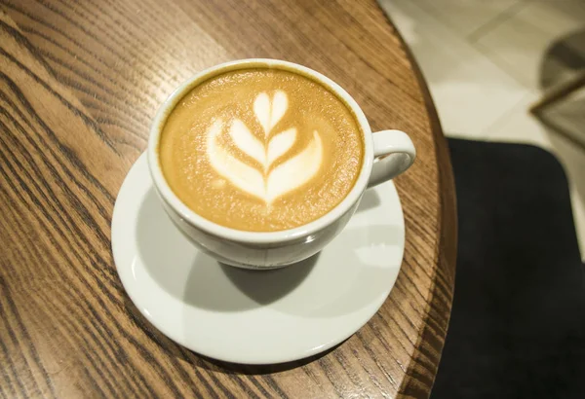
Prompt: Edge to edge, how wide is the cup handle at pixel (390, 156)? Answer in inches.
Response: 0.8 inches

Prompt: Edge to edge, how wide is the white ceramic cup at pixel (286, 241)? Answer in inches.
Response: 3.8 inches

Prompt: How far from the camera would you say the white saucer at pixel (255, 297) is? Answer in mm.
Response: 338 millimetres

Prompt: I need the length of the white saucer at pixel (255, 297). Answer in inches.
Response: 5.5 inches

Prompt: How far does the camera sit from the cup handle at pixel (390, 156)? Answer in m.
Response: 0.337 metres

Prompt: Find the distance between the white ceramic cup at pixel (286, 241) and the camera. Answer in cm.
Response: 29.9 centimetres

